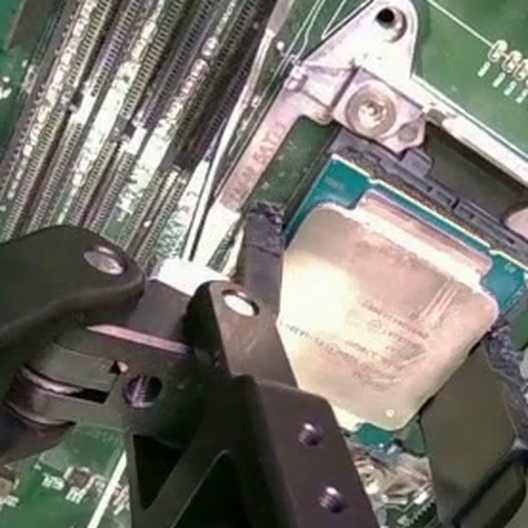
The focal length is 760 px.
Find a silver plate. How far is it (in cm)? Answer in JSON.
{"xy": [385, 307], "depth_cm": 14.0}
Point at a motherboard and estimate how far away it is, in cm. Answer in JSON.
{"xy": [492, 140], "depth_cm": 13.3}
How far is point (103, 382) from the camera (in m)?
0.103
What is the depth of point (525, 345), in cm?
15.9
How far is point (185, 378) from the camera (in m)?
0.106
